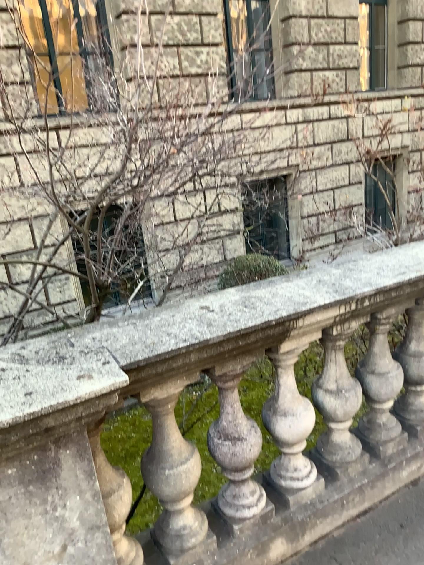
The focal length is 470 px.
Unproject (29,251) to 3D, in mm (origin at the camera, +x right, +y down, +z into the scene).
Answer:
(-682, -92, 1748)

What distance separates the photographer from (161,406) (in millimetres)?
1442

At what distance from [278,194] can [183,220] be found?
76 cm

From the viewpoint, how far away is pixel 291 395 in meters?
1.76

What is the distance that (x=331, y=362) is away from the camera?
192 cm

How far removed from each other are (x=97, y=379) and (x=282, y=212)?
153cm

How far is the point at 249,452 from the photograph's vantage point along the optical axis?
1.66 metres

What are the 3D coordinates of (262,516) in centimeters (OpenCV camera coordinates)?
(19, 89, 174)

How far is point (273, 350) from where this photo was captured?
1597 mm

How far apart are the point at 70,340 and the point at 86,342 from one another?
0.18ft

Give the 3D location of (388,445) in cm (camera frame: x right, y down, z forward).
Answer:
(79, 75, 207)

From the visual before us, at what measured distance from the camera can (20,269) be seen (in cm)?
213

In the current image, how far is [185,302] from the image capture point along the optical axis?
1.58m

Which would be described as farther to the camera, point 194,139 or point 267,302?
point 194,139

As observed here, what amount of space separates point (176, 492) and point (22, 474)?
1.85 ft

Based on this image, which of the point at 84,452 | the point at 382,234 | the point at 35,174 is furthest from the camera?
the point at 382,234

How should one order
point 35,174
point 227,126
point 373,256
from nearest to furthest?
point 35,174
point 373,256
point 227,126

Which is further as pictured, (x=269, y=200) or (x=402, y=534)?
(x=269, y=200)

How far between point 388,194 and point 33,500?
8.29ft

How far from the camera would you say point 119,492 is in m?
1.38

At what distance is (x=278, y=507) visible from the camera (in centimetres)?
178

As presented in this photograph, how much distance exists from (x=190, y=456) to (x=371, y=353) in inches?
36.3

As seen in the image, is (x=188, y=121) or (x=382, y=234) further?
(x=382, y=234)
